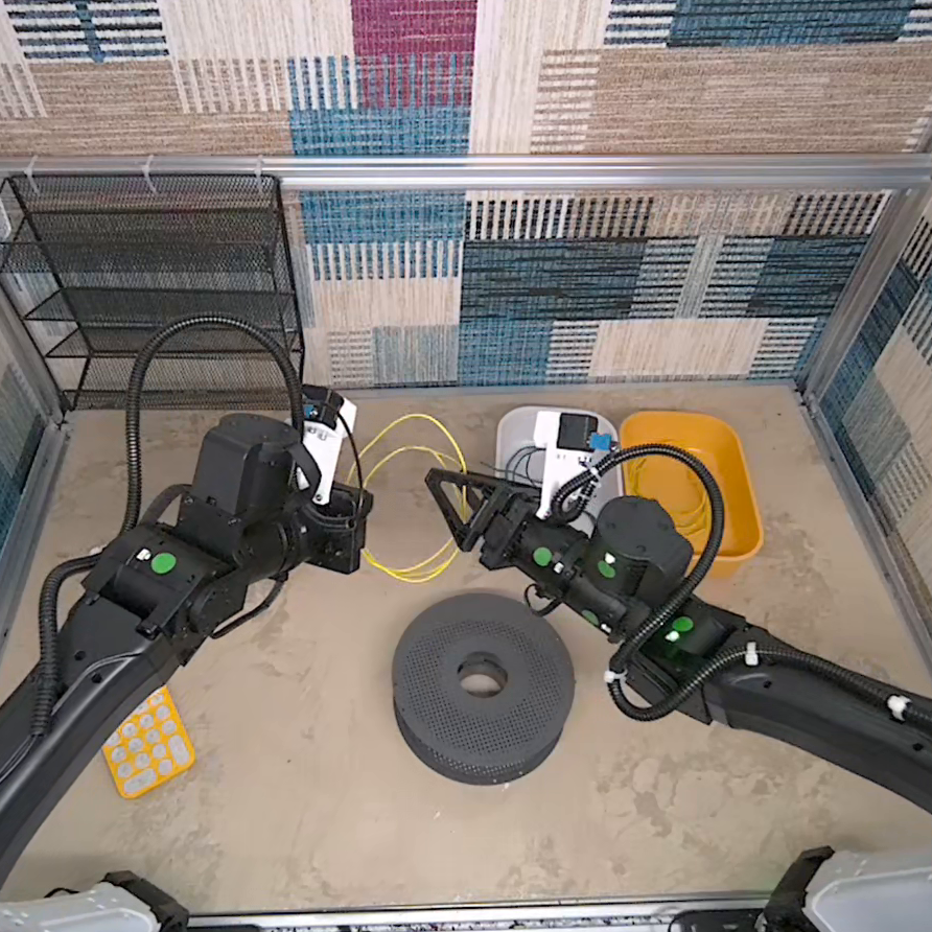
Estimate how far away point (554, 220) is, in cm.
107.2
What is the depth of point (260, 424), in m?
0.568
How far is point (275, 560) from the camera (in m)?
0.590
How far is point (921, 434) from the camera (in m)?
1.041
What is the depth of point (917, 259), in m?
1.040
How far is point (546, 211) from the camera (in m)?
1.058
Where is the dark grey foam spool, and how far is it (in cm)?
(483, 739), 81.9 cm
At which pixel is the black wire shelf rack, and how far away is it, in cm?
(89, 271), 110.1 cm
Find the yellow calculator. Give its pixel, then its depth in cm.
(154, 747), 86.7 cm
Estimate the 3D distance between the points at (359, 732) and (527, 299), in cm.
65.2
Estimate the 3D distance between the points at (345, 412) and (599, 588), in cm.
24.7
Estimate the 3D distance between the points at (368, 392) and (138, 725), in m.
0.614
